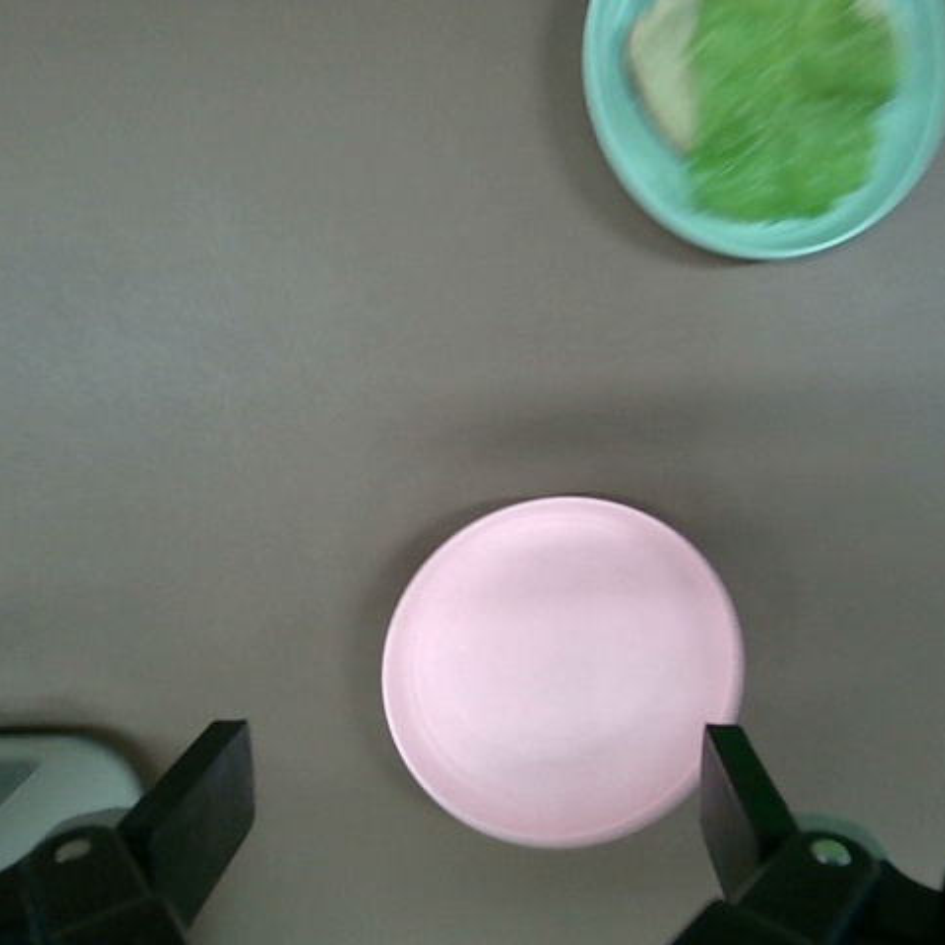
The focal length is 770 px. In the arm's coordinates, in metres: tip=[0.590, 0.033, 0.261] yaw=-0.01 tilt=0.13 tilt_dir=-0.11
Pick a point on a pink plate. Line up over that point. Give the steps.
Pink plate: at (564, 670)
Spot straight below the gripper: (447, 550)
Error right in the picture ≈ 0.066 m
Error up in the picture ≈ -0.075 m
Picture right, in the arm's axes = (cos(yaw), sin(yaw)) = (cos(-0.01), sin(-0.01)) = (1.000, -0.010)
Picture up, in the arm's axes = (-sin(yaw), cos(yaw)) = (0.010, 1.000)
Move = error right × picture right + error up × picture up = 0.066 × (1.000, -0.010) + (-0.075) × (0.010, 1.000) = (0.065, -0.076) m
New position = tip + move = (0.590, 0.033) + (0.065, -0.076) = (0.655, -0.043) m
Length of the move = √(0.065² + (-0.076)²) = 0.100 m
Lined up to begin with (within 0.02 m)? 0.100 ≥ 0.02, so no
